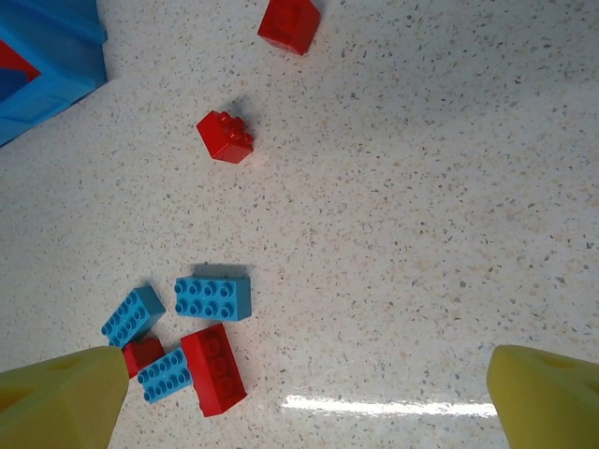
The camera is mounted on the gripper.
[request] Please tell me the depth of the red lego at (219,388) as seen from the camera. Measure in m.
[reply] approx. 0.279 m
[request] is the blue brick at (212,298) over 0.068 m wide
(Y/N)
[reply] N
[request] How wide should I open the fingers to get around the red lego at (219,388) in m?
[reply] approx. 0.034 m
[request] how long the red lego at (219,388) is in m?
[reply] approx. 0.063 m
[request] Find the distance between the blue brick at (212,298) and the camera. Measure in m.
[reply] approx. 0.290 m
